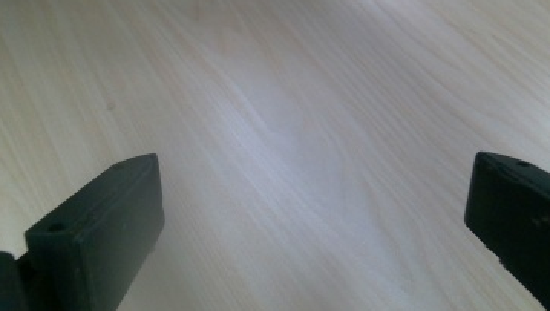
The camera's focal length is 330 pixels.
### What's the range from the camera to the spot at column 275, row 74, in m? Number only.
0.235

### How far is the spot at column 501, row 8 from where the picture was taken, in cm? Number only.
26.0

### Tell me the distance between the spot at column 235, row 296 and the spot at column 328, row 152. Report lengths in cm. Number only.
10.1

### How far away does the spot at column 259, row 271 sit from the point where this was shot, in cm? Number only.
18.6

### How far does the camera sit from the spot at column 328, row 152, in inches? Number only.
8.4

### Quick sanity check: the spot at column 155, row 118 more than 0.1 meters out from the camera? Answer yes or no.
yes

